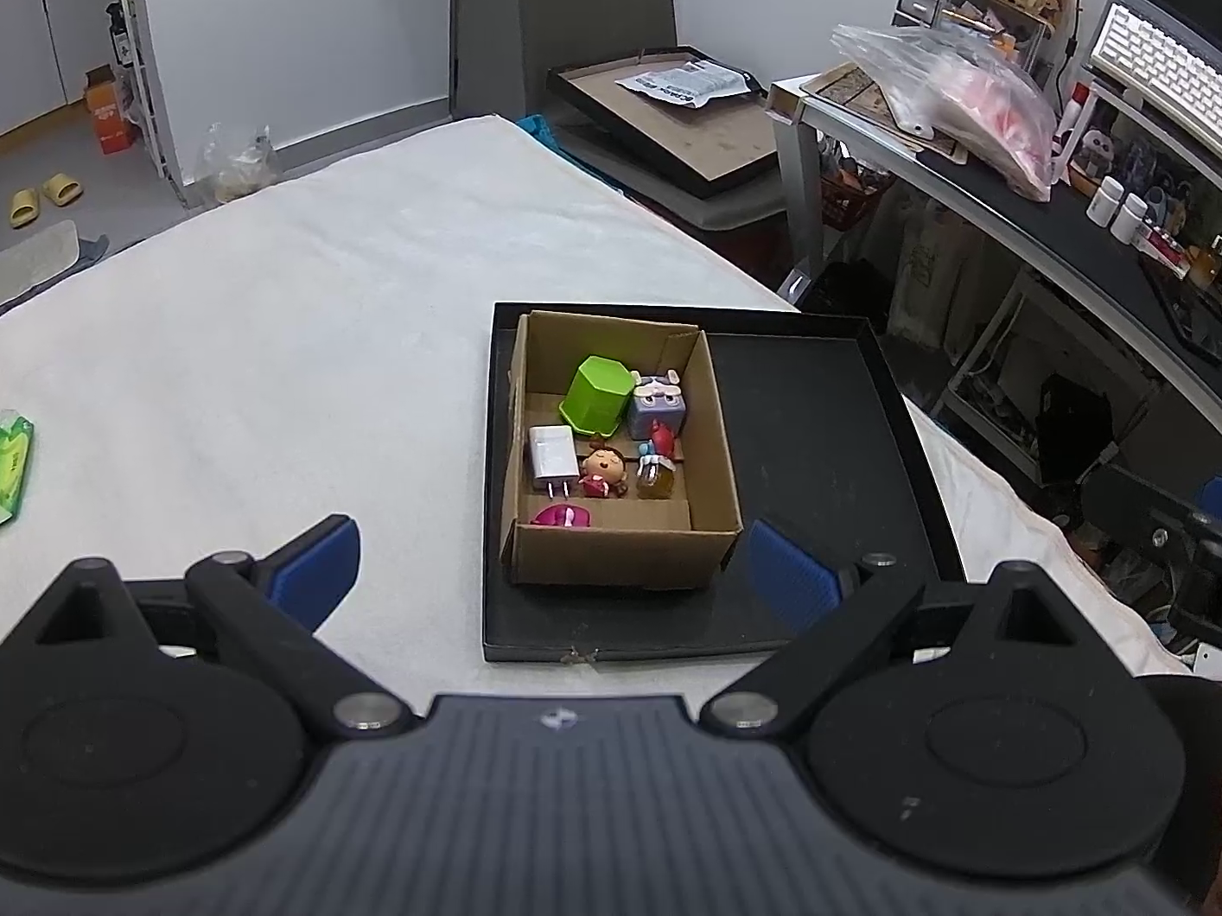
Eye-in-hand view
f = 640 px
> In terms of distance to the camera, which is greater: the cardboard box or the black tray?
black tray
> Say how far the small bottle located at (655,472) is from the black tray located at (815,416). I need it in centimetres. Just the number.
20.3
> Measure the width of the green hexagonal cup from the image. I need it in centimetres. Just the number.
5.0
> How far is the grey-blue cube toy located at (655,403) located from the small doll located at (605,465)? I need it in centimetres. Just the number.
6.9
